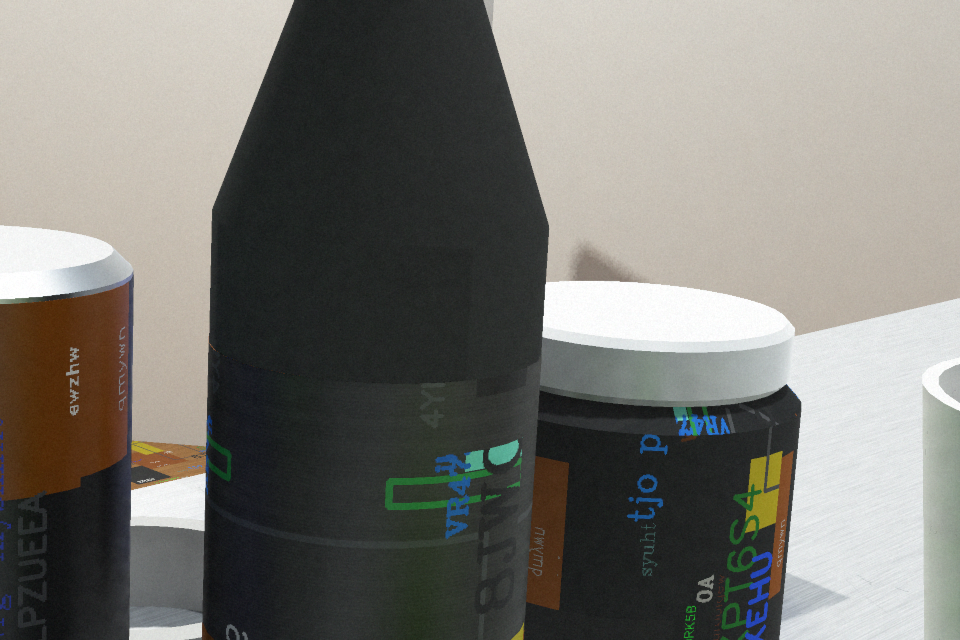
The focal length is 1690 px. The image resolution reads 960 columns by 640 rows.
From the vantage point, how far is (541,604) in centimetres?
38.4

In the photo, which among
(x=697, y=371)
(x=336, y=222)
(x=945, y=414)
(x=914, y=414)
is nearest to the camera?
(x=336, y=222)

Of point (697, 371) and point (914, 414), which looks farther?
point (914, 414)

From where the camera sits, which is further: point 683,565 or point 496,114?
point 683,565

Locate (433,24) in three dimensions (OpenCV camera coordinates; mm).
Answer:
(-8, -49, 278)

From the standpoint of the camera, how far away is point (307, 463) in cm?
28.0

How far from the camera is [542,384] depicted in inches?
14.93

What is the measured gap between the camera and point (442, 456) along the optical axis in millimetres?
282

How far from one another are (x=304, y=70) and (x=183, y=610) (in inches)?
9.44

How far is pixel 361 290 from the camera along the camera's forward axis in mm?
273

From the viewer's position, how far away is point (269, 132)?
28.2cm

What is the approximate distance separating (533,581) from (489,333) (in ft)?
0.39

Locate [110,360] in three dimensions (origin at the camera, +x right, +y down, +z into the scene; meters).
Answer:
(-0.073, 0.008, 0.332)

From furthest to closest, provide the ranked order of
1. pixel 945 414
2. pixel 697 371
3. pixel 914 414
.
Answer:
pixel 914 414, pixel 697 371, pixel 945 414

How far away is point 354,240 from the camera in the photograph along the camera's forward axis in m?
0.27

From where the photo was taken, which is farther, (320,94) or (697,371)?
(697,371)

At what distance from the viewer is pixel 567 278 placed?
10.791 feet

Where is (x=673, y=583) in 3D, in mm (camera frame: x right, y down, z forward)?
(43, 59, 378)

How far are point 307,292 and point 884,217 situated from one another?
304.9 centimetres

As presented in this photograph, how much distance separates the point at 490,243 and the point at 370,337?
0.083ft

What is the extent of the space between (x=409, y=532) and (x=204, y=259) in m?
3.12

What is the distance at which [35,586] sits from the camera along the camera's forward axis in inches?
12.81

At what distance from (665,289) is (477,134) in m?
0.16
